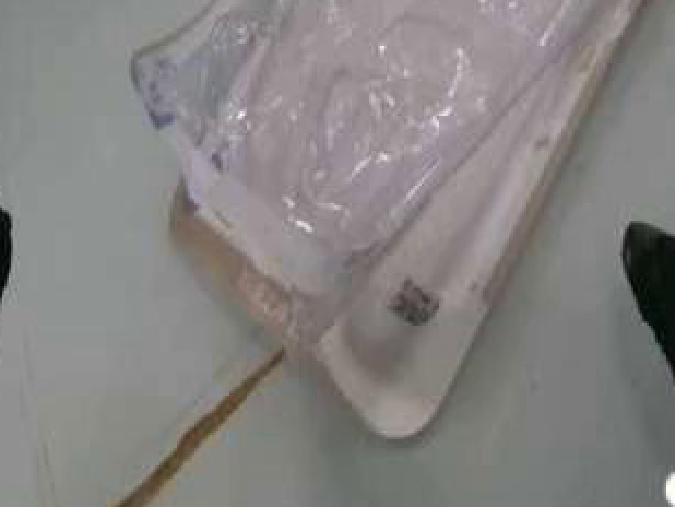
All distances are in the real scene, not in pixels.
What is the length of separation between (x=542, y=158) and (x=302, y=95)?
0.218 ft

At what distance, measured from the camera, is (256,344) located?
163 mm

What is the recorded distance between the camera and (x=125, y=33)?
260 mm

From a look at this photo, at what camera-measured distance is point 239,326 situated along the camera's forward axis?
0.168 meters

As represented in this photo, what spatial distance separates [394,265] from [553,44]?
4.6 centimetres

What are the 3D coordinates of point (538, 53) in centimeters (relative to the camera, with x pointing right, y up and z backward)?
(4.0, 3.1, -15.0)

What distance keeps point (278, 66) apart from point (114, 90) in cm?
8.3

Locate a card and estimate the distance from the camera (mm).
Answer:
[422, 134], 157 mm

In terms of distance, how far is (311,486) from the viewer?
0.141m

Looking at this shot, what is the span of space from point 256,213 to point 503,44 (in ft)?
0.209

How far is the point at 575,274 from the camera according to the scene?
0.131m

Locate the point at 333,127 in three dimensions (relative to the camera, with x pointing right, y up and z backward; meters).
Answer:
(-0.002, 0.023, -0.172)

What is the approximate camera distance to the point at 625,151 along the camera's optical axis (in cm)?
13.5

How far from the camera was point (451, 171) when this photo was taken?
0.492 ft

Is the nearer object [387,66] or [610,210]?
[610,210]

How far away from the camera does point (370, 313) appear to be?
147mm

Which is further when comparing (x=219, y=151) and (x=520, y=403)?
(x=219, y=151)

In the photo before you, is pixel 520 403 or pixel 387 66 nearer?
pixel 520 403
